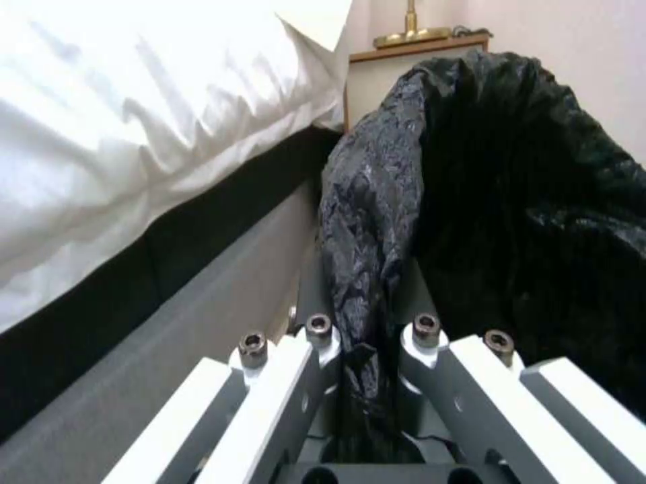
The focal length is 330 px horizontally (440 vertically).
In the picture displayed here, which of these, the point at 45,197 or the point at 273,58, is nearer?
the point at 45,197

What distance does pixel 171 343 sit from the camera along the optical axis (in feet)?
1.541

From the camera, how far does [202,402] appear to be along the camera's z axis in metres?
0.074

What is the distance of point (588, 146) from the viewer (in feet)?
0.586

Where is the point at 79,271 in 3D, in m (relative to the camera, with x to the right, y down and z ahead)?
(-0.243, 0.020, 0.322)

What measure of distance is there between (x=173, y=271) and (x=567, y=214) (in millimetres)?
480

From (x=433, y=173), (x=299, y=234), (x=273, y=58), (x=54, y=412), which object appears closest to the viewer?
(x=433, y=173)

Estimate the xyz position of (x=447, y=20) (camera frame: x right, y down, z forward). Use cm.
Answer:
(41.1, -56.7, 110.8)

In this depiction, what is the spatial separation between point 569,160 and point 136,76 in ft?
1.335

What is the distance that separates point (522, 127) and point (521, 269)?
0.223ft

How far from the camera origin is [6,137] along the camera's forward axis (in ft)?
0.834

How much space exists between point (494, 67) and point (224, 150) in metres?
0.440

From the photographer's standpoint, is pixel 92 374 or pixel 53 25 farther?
pixel 92 374

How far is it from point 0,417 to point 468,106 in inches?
17.09

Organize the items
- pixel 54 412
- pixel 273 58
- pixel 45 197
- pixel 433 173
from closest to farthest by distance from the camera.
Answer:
pixel 433 173
pixel 45 197
pixel 54 412
pixel 273 58

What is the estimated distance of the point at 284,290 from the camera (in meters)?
0.833

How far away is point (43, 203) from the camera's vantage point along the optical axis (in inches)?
10.98

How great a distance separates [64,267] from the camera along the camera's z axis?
0.308 metres

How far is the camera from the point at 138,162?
1.189 feet

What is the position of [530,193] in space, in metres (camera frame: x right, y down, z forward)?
(0.121, -0.022, 0.194)

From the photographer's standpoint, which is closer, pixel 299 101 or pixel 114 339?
pixel 114 339

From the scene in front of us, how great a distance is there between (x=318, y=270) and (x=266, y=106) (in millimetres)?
547

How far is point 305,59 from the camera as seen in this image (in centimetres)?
73.9
